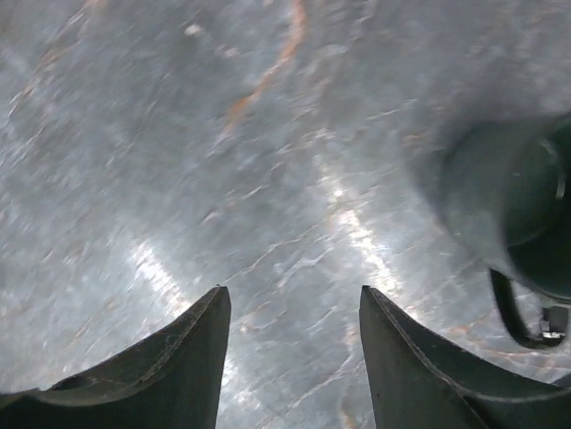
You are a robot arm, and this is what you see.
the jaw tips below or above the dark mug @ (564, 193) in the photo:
Below.
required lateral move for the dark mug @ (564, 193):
Right.
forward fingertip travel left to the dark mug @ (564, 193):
11 cm.
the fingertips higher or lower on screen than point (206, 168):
Lower.
